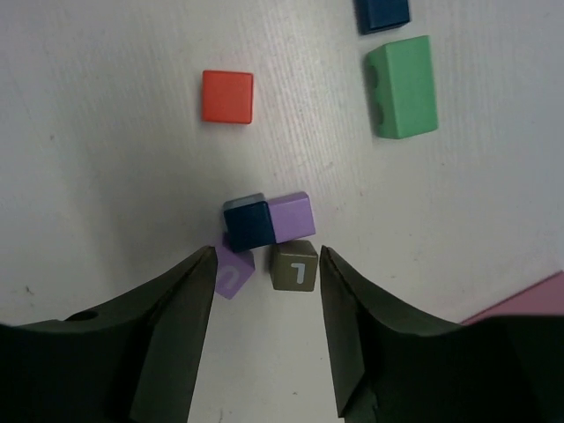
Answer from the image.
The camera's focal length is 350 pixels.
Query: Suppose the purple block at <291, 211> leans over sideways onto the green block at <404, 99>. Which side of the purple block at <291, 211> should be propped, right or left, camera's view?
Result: right
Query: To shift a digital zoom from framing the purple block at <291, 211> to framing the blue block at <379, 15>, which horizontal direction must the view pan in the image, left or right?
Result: right
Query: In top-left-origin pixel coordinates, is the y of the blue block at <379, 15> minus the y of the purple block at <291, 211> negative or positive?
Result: negative
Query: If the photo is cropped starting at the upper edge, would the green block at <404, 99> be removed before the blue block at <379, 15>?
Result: no
